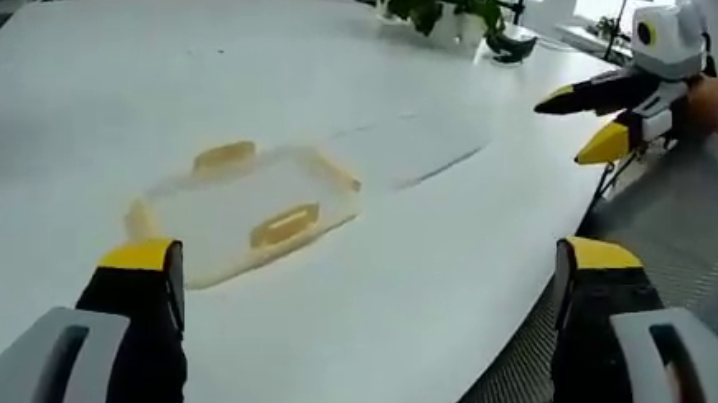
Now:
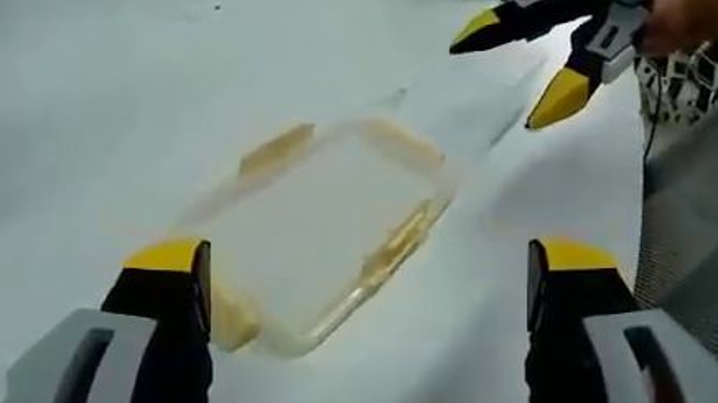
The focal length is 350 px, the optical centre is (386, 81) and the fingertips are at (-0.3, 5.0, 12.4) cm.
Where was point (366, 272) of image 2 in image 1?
[254, 244]
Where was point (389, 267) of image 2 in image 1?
[274, 247]
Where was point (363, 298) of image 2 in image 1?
[251, 266]
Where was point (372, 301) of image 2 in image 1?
[259, 270]
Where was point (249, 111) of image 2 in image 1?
[219, 131]
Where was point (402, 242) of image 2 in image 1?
[286, 229]
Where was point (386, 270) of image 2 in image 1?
[271, 249]
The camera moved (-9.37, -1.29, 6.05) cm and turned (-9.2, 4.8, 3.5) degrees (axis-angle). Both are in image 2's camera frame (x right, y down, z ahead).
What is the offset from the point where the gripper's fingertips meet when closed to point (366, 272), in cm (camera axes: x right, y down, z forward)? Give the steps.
Match in image 1: (254, 244)
Lens distortion: too large to triangulate
Depth: about 15.4 cm
Right of the camera: about -1.0 cm
Down from the camera: about 9.4 cm
From the fingertips = (right, down, depth) - fingertips = (-1.0, 9.4, 15.4) - (-0.3, 5.0, 12.4) = (-0.7, 4.4, 3.0) cm
Between the fingers? no
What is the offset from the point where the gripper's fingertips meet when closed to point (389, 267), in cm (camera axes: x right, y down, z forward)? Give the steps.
Match in image 1: (274, 247)
Lens distortion: too large to triangulate
Depth: about 16.9 cm
Right of the camera: about 0.2 cm
Down from the camera: about 10.0 cm
From the fingertips = (right, down, depth) - fingertips = (0.2, 10.0, 16.9) - (-0.3, 5.0, 12.4) = (0.5, 5.0, 4.5) cm
Between the fingers? no
